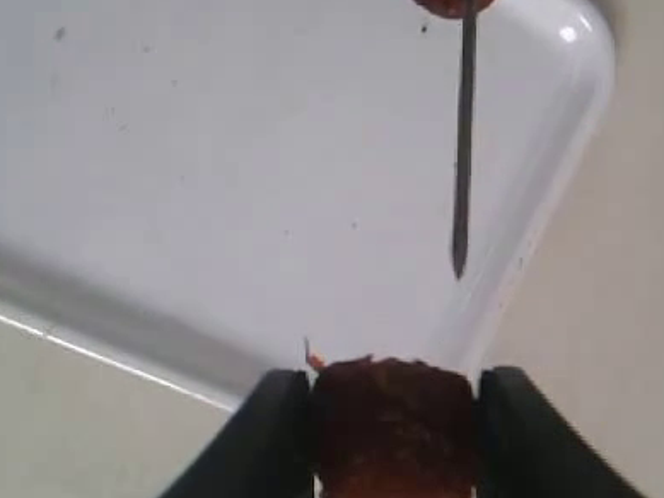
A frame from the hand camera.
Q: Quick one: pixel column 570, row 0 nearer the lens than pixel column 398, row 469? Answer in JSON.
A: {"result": false}
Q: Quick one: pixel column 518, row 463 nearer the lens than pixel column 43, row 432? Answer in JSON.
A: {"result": true}
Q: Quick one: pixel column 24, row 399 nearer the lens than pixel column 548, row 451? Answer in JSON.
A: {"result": false}
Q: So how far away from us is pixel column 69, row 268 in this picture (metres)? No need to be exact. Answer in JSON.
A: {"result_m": 0.29}
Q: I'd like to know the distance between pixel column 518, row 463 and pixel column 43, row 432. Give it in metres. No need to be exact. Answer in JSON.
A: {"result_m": 0.24}
